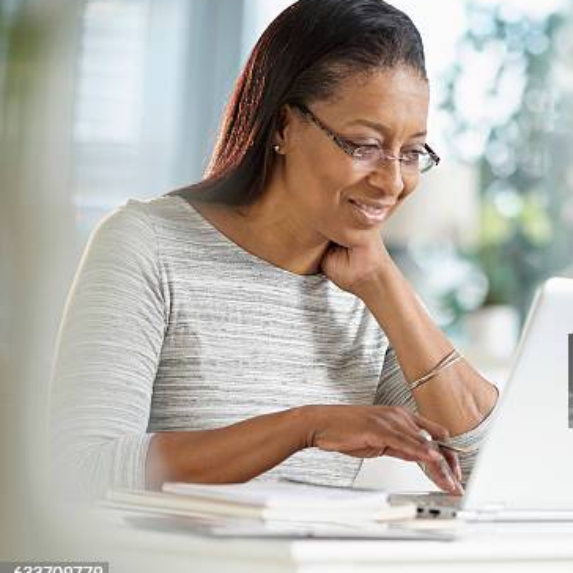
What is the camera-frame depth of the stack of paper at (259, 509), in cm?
251.0
